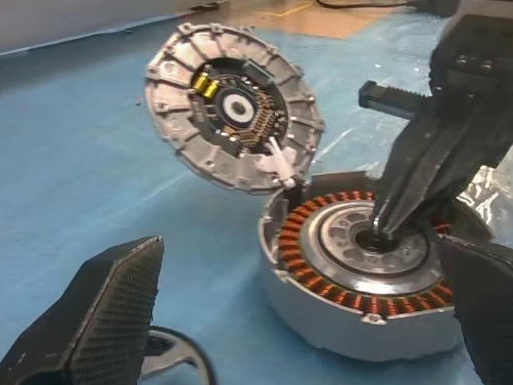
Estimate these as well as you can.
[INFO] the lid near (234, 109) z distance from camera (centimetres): 20
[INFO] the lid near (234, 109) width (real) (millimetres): 88
